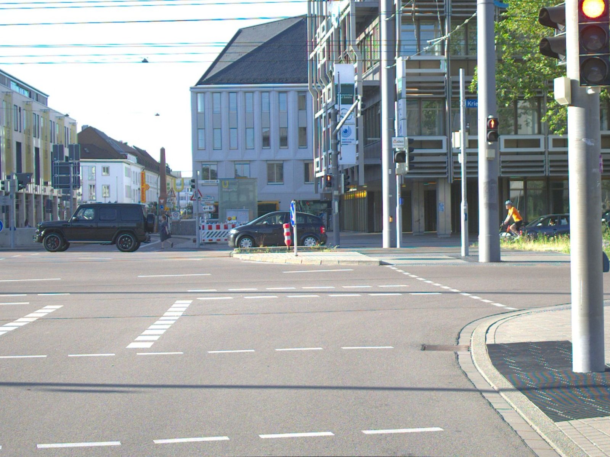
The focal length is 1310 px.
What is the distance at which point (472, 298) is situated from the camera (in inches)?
802

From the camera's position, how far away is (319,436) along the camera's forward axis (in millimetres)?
8558

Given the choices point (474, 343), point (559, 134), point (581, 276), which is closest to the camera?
point (474, 343)

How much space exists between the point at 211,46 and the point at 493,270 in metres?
11.3

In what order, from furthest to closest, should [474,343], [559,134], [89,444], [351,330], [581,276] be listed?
[559,134]
[581,276]
[351,330]
[474,343]
[89,444]

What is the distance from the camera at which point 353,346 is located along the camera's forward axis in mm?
13674

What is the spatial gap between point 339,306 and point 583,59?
146 ft

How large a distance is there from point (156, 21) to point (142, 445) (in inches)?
1166

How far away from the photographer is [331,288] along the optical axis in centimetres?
2263

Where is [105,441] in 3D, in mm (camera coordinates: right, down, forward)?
(-1282, 1361, 8415)

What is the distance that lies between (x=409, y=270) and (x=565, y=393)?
16347mm

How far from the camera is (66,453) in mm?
7978

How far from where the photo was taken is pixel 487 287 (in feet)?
74.4

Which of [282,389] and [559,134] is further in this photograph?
[559,134]

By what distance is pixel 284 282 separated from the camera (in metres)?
24.1

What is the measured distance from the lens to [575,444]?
8217 mm

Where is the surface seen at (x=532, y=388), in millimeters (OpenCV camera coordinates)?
(1877, 1315, 10784)

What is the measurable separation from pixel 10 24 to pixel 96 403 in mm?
28201

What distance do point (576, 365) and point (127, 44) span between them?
24.0 meters

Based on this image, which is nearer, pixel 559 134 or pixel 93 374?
pixel 93 374

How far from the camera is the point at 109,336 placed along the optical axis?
14.9 meters

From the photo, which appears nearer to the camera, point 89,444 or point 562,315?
point 89,444

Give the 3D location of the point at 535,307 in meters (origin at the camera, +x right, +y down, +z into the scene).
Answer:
(3.34, 1.15, 18.91)
